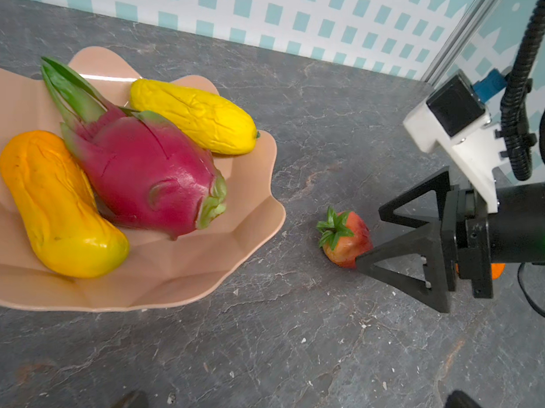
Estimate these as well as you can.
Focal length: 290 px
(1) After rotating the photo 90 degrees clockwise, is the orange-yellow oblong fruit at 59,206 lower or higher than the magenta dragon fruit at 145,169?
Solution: higher
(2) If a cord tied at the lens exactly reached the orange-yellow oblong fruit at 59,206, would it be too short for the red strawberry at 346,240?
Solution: yes
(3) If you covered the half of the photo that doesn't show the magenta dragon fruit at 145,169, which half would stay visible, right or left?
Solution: left
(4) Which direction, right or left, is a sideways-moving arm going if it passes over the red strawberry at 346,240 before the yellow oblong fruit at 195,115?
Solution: left
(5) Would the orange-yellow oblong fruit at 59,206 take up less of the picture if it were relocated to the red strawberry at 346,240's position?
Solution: yes
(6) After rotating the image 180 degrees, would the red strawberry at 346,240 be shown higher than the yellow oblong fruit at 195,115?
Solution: yes
